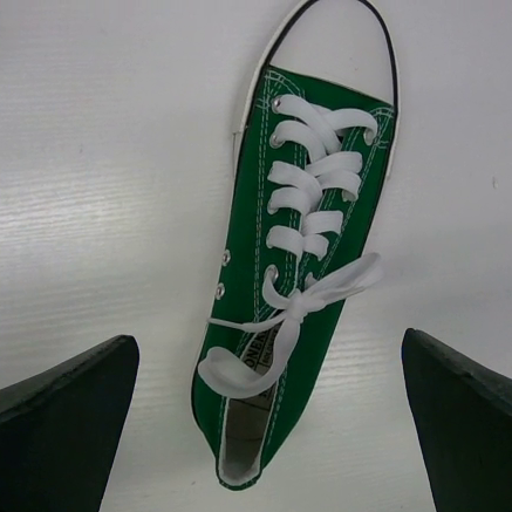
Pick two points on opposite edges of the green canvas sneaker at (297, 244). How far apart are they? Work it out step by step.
Physical span ≈ 7.8 cm
Opposite edges: (228, 232), (378, 258)
Span in the image = √((378 − 228)² + (258 − 232)²) = 152 px
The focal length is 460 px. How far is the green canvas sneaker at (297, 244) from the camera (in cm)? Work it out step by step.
Distance from the camera = focal length × physical span / span in the image = 460 × 7.8 / 152 = 23.6 cm
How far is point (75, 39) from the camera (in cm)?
25.3
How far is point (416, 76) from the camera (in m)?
0.285
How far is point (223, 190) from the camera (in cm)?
27.3
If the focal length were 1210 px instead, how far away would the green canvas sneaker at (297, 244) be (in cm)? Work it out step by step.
Distance from the camera = focal length × physical span / span in the image = 1210 × 7.8 / 152 = 62.1 cm
